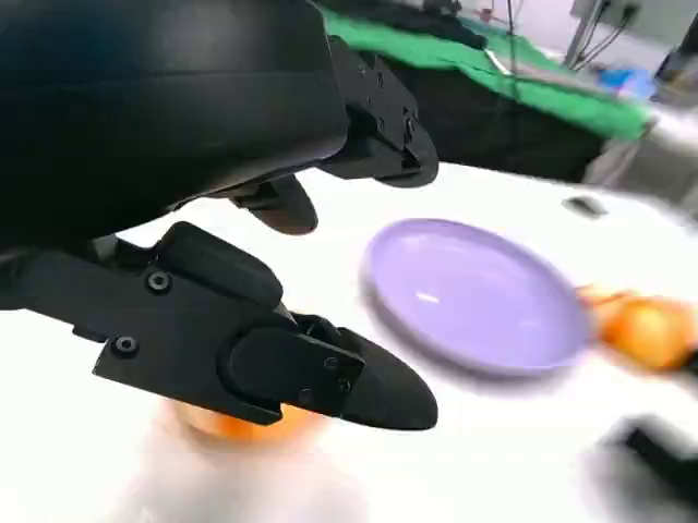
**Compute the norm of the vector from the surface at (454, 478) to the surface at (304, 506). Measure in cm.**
9.1 cm

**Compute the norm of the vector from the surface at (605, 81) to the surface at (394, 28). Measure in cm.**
67.0 cm

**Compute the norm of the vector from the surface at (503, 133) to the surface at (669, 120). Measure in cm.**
54.8 cm

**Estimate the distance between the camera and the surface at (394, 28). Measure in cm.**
90.4 cm

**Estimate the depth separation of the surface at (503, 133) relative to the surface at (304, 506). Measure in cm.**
66.9 cm

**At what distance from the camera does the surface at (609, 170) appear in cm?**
94.5 cm

